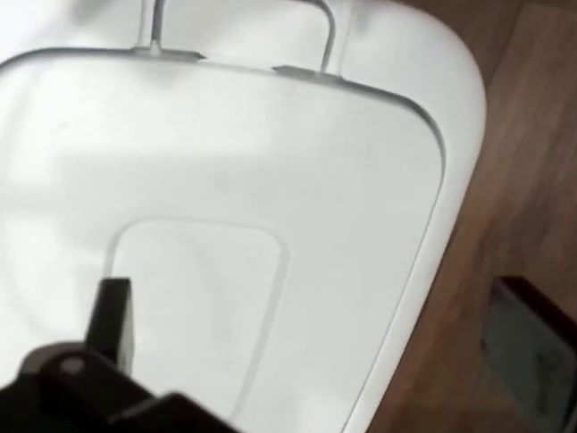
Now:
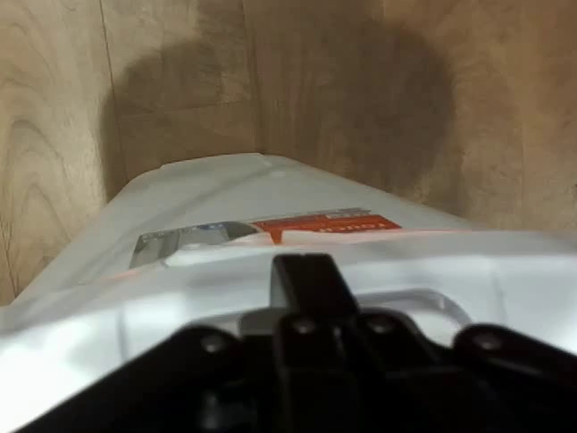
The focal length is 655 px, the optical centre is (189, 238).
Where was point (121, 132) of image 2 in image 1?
out of view
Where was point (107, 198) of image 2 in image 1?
out of view
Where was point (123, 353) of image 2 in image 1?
out of view
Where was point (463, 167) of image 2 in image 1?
hidden
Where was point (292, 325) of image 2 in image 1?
on the gripper
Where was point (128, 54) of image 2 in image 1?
out of view
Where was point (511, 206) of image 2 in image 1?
hidden
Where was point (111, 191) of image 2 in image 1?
out of view
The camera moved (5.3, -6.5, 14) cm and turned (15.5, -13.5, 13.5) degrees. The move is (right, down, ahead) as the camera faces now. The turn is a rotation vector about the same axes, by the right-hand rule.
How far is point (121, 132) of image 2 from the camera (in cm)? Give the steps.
Match in image 1: out of view, so can't triangulate
Depth ~ 74.1 cm
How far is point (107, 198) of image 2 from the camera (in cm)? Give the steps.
Match in image 1: out of view, so can't triangulate
Depth ~ 75.7 cm
